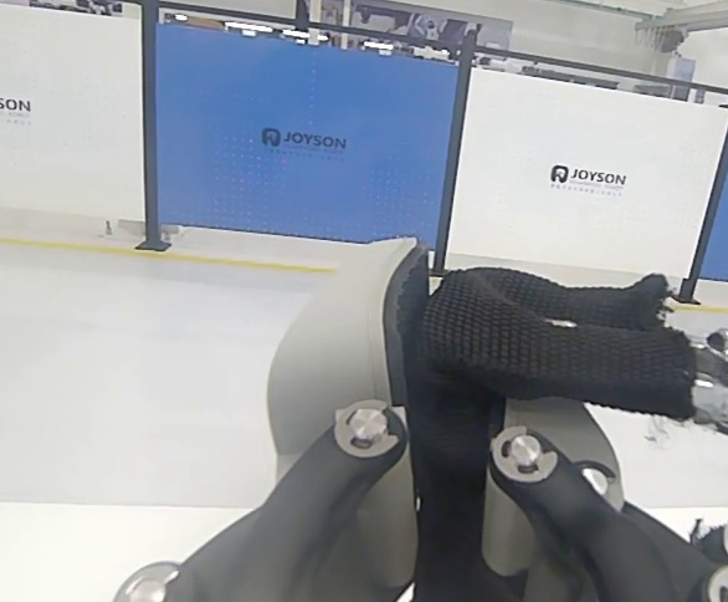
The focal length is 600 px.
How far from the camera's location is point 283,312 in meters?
2.50

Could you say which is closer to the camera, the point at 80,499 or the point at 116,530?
the point at 116,530

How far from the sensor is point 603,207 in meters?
2.94

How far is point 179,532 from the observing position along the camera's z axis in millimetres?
506

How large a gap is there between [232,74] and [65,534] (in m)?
2.65

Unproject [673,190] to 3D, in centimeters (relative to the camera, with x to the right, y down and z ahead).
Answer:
(158.9, -57.0, 286.7)

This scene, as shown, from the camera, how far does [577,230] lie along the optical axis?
299.5cm

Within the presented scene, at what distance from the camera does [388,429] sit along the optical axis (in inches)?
3.35

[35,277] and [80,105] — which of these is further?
[80,105]

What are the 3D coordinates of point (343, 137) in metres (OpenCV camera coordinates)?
(-0.095, -0.784, 2.902)

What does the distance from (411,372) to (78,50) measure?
3214 millimetres

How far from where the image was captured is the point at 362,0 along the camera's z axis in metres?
5.69

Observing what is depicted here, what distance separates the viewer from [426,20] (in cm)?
565.9

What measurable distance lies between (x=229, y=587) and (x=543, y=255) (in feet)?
10.36

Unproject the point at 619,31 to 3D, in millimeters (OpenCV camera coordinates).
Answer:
(2424, -2586, 5371)

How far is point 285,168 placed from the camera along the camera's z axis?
2980mm

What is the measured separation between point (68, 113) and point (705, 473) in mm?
3037

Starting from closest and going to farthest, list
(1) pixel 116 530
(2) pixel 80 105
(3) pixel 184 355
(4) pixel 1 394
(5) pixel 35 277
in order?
1. (1) pixel 116 530
2. (4) pixel 1 394
3. (3) pixel 184 355
4. (5) pixel 35 277
5. (2) pixel 80 105

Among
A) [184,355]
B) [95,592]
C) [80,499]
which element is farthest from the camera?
[184,355]

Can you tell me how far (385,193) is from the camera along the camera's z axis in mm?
3004

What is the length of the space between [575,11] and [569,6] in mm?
75

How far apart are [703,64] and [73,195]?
5.44m

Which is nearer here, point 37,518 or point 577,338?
point 577,338
